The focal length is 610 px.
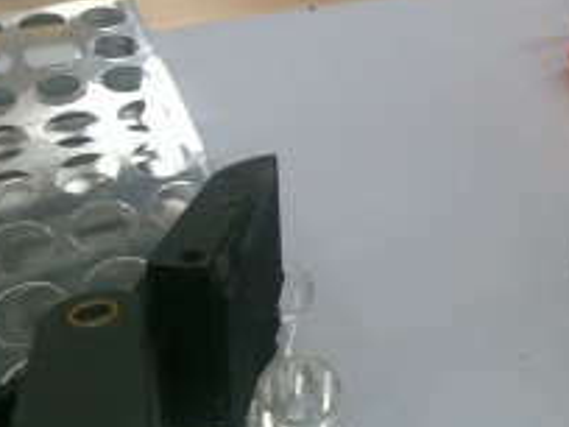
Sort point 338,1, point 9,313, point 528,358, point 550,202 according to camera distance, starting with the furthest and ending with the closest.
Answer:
1. point 338,1
2. point 550,202
3. point 528,358
4. point 9,313

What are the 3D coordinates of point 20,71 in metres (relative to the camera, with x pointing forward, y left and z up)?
(0.241, 0.097, 0.054)

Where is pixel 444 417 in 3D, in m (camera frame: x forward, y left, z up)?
(0.228, -0.062, -0.078)

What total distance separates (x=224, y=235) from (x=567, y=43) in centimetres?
41.4

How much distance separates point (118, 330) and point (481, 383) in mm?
202

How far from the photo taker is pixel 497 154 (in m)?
0.33

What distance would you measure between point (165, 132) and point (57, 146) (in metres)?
0.04

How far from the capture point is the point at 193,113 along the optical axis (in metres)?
0.34

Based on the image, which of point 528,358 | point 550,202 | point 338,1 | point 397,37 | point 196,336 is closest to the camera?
point 196,336

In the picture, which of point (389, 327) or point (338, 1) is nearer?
point (389, 327)

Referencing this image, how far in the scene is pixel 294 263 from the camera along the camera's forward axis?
0.899ft

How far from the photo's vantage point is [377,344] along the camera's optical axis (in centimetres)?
24.8

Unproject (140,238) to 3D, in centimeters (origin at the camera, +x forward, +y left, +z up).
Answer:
(18.8, 4.2, -0.7)

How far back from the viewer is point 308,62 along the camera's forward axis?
14.98 inches

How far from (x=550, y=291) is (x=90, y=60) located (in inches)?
8.71

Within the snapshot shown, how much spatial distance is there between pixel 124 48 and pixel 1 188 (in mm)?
83

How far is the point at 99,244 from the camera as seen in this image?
0.19 m

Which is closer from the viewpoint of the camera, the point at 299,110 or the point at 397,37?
the point at 299,110

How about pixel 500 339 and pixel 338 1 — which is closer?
pixel 500 339

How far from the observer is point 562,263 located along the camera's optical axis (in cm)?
27.9

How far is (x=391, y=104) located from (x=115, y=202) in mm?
206

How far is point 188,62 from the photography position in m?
0.37

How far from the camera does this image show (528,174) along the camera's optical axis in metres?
0.32
